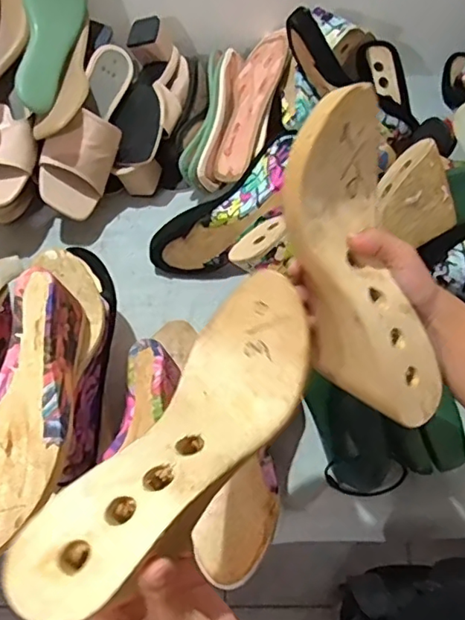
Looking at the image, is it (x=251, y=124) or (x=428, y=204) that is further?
(x=251, y=124)

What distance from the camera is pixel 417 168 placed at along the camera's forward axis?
0.550m

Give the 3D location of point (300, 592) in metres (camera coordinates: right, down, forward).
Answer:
(0.151, 0.623, 1.236)

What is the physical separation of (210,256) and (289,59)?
0.292m

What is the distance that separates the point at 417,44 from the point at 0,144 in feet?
2.147

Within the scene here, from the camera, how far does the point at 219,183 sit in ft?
2.463

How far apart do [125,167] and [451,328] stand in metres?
0.491

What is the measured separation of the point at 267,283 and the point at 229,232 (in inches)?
11.12

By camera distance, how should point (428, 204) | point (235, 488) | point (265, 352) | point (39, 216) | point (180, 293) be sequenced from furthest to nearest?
point (39, 216) → point (180, 293) → point (428, 204) → point (235, 488) → point (265, 352)

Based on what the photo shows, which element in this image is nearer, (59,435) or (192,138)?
(59,435)

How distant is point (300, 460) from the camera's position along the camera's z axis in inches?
22.95

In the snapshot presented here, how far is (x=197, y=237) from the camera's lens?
66.4cm

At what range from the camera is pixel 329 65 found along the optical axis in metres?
0.672

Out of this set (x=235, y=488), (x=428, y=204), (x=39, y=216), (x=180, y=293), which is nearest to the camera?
(x=235, y=488)

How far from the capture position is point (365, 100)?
1.250 feet

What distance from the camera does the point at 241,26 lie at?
842mm

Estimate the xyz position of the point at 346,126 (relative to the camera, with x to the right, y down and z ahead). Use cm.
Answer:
(8.1, -13.0, 38.6)

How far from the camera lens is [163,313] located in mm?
681

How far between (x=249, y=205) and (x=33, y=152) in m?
0.293

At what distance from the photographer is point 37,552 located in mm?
276

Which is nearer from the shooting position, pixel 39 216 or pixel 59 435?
pixel 59 435

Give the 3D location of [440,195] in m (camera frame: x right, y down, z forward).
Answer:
(0.216, -0.119, 0.569)

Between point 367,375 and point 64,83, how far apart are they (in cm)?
56.8
